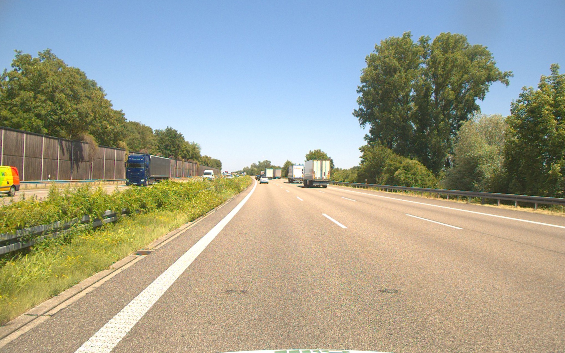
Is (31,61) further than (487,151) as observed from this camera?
Yes

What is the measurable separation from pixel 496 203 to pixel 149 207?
22411mm

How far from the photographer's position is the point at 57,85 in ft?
175

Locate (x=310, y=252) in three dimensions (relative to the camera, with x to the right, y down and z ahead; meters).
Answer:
(0.49, 1.58, 9.96)

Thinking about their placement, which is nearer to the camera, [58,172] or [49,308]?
[49,308]

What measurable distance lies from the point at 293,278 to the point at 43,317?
3.51m

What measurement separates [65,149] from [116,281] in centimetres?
5583

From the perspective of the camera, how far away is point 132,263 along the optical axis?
883 cm

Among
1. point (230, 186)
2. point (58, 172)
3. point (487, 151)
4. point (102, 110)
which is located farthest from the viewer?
point (102, 110)

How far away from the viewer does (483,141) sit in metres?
36.2

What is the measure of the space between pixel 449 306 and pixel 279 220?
39.3 feet

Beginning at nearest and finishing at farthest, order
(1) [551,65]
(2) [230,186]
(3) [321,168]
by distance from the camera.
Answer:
(1) [551,65]
(2) [230,186]
(3) [321,168]

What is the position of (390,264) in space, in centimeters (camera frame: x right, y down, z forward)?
(187, 157, 859)

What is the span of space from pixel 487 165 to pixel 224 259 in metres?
32.0

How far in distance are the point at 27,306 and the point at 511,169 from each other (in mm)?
32785

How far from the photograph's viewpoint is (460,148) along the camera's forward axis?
39.4 m

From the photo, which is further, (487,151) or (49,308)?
(487,151)

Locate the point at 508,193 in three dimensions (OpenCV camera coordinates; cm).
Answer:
(1478, 124, 3170)

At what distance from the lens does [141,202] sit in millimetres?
14098

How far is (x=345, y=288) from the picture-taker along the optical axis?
6712 mm

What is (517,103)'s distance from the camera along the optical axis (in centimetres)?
3026

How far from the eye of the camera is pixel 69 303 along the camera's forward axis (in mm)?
6033

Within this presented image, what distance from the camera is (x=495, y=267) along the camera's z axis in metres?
8.47
